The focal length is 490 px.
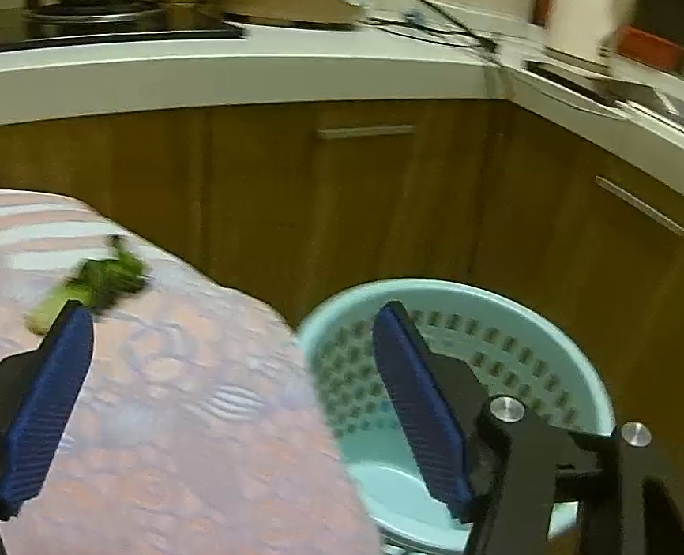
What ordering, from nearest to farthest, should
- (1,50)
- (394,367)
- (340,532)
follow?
(394,367) → (340,532) → (1,50)

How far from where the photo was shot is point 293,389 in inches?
10.67

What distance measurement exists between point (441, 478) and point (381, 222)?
61.6cm

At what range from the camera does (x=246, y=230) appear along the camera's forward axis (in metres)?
0.57

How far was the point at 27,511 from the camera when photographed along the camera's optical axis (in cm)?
16.5

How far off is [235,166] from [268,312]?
23.1 centimetres

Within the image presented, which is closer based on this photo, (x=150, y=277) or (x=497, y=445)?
(x=497, y=445)

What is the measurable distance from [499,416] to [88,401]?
21.4 centimetres

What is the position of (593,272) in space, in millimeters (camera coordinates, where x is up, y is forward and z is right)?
(-8, 613, 352)

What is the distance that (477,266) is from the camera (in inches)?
31.47

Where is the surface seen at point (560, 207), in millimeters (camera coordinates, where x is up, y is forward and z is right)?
(85, 637, 313)

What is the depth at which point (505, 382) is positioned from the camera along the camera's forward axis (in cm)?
46.6

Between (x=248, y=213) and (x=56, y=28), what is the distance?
1.062 ft

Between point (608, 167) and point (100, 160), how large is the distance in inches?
23.70

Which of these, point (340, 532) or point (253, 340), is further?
point (253, 340)

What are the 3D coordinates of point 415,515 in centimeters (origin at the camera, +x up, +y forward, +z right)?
(-27.6, 51.3, 9.6)

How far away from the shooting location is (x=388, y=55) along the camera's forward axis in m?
0.53

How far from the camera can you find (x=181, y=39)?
0.46 meters

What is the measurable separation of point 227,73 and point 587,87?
46.3 centimetres

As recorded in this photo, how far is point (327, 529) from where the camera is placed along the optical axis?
208 mm

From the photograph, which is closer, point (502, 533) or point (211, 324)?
point (502, 533)

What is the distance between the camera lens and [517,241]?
2.355 feet

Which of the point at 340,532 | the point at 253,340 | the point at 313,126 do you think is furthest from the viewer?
the point at 313,126
